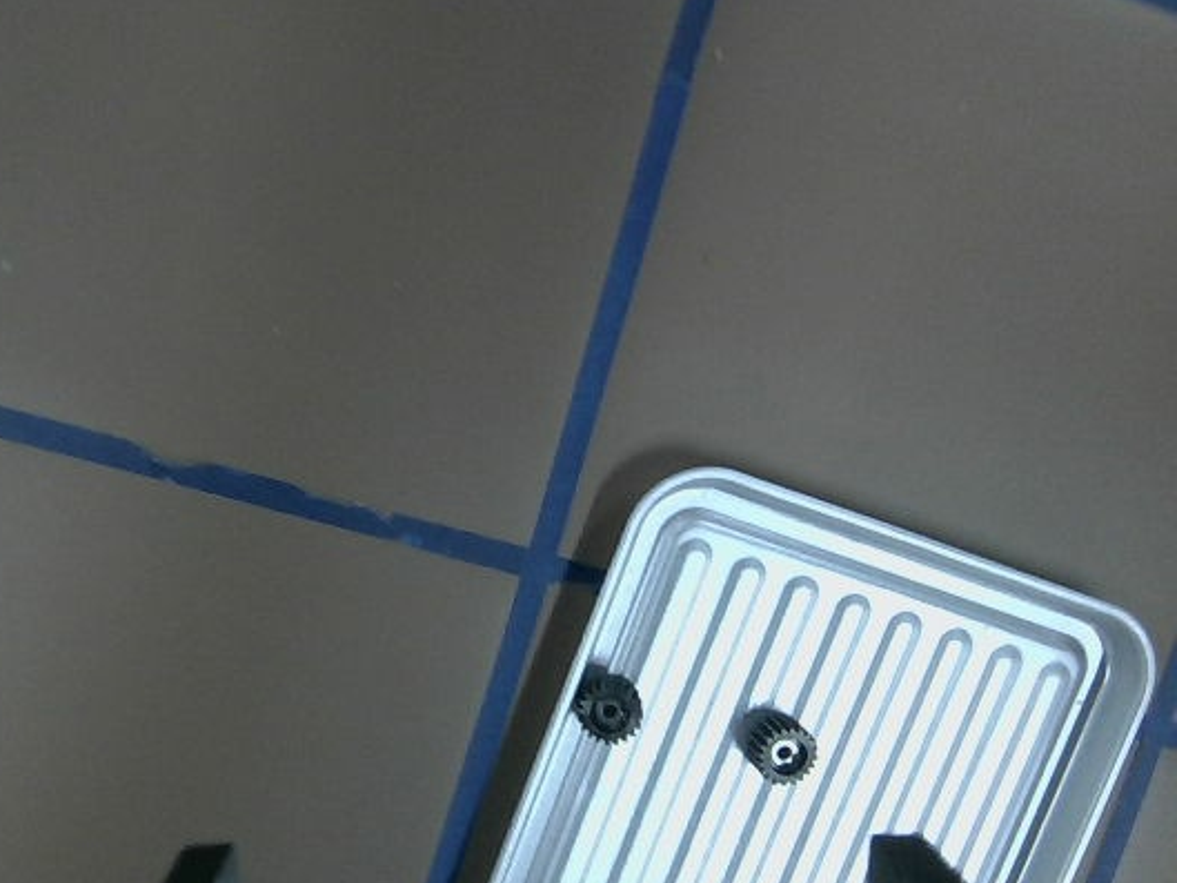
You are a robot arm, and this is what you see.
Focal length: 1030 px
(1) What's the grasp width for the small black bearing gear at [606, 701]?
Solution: 2.2 centimeters
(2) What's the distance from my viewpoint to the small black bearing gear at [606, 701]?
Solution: 34.5 centimeters
